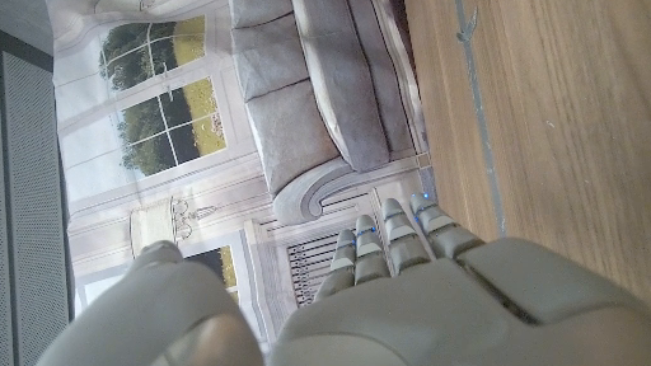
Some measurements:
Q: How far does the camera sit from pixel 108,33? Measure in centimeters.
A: roughly 71.7 cm
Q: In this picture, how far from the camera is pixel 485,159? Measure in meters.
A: roughly 0.299 m
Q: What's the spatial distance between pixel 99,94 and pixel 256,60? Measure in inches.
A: roughly 15.9 in
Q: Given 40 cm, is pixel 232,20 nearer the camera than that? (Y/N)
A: N
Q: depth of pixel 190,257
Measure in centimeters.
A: roughly 61.7 cm
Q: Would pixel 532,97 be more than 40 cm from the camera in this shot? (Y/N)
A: N
